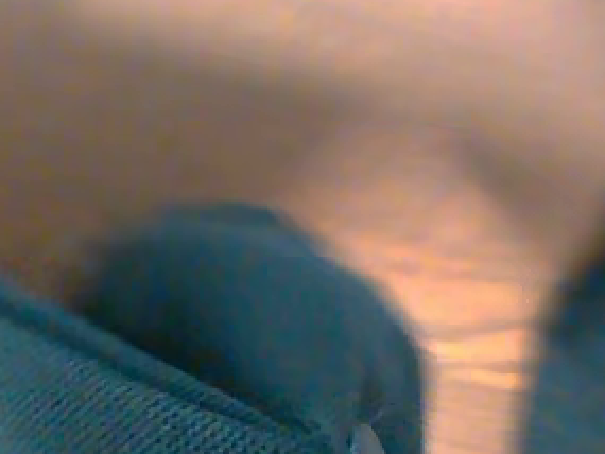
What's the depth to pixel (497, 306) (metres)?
0.387
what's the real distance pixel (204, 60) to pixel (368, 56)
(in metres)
0.103
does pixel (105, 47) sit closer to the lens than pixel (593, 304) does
no
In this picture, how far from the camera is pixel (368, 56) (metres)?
0.436
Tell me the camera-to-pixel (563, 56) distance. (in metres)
0.433
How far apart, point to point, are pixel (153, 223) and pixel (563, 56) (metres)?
0.276
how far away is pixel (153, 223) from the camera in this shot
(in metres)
0.406
